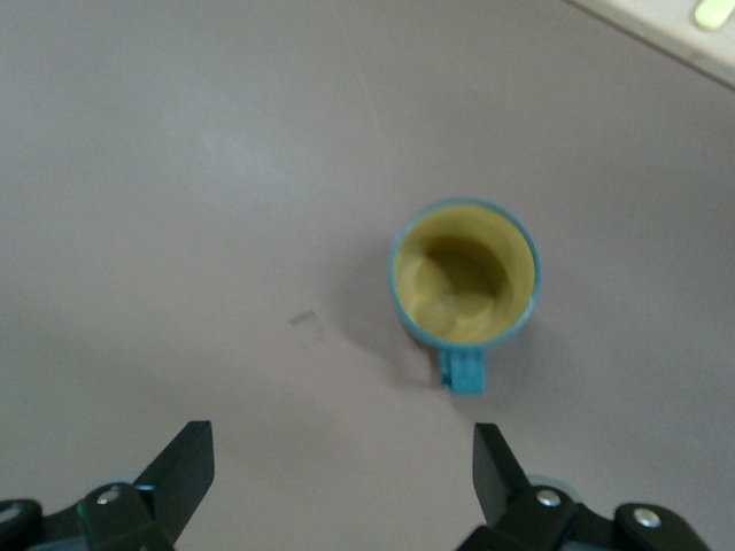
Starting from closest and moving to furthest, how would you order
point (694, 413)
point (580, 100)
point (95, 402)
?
point (694, 413) → point (95, 402) → point (580, 100)

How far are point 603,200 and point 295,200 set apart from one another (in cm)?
24.0

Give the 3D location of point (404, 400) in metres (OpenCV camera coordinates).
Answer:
(0.024, 0.086, 0.321)

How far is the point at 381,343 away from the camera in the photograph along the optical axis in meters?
0.33

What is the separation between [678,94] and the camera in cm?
35.6

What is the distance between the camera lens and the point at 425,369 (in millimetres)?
325

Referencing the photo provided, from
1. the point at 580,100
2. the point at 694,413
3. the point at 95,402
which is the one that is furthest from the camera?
the point at 580,100

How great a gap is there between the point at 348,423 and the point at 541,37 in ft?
1.15

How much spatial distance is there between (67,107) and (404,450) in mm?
404

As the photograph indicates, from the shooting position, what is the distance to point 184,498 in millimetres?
128

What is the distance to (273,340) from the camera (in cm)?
33.5

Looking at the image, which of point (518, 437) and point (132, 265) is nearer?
point (518, 437)

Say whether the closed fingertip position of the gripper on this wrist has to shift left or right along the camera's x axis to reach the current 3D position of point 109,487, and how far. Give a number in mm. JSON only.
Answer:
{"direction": "left", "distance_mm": 53}

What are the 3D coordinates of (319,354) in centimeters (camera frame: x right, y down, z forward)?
(-3.8, 5.5, 33.1)

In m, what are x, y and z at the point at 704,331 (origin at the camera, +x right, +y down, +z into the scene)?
(0.241, 0.037, 0.318)

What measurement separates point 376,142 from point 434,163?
0.167 ft

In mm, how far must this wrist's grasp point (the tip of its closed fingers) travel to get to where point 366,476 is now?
167

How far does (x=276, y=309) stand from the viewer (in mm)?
340

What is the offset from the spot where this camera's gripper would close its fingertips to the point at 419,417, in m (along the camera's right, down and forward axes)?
(0.045, 0.036, 0.154)

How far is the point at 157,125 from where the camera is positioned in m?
0.38

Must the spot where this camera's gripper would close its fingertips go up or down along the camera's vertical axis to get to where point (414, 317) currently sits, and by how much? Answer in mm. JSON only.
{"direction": "up", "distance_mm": 35}

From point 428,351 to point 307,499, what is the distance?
13.5cm

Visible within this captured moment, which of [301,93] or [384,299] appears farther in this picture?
[301,93]

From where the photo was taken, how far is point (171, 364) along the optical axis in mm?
336

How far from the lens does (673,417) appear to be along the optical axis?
1.011 ft

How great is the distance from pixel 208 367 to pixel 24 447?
14.9 cm

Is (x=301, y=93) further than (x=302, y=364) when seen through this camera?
Yes
